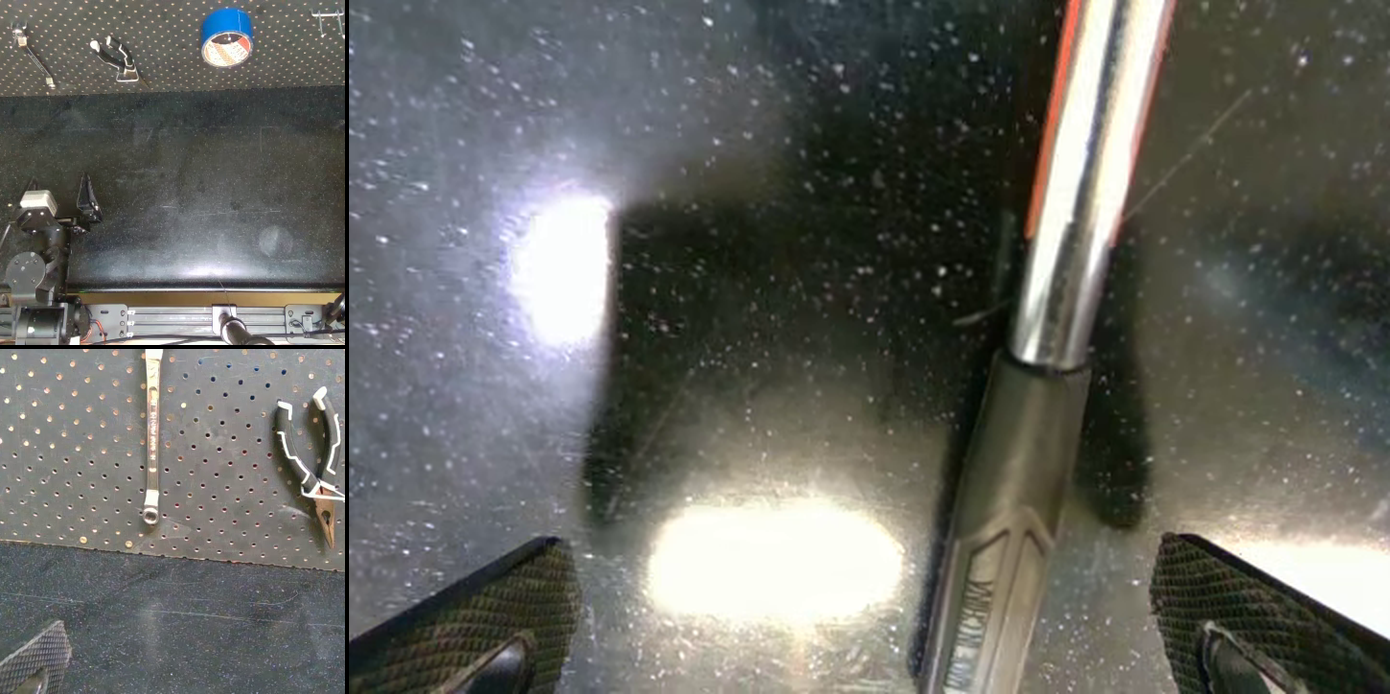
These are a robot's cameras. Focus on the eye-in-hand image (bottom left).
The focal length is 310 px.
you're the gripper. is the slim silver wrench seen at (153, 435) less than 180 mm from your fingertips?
Nope.
